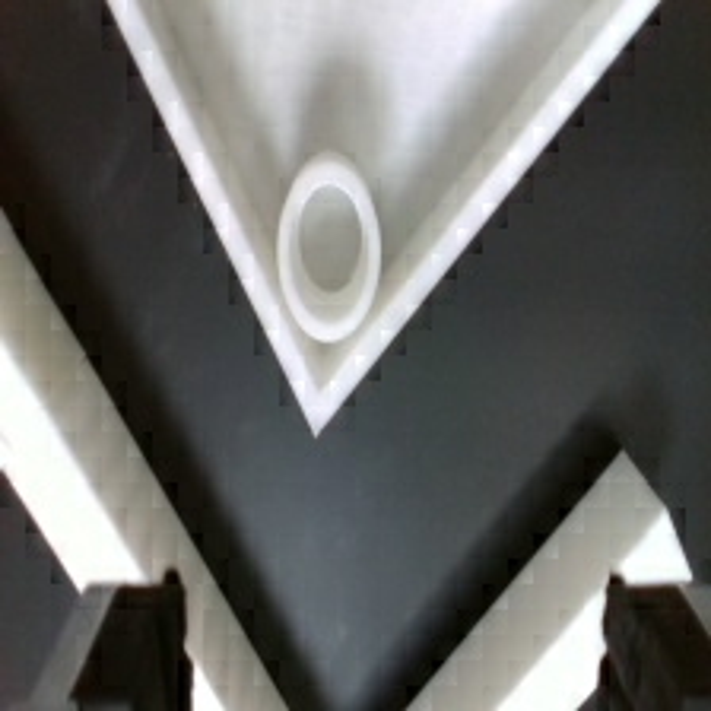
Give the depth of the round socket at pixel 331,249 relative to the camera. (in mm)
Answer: 178 mm
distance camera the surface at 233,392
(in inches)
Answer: 7.6 in
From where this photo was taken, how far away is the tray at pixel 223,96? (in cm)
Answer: 17.1 cm
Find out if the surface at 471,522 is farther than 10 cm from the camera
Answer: yes
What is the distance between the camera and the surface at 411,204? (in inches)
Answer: 7.1 in
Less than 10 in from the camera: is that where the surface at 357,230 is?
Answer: yes
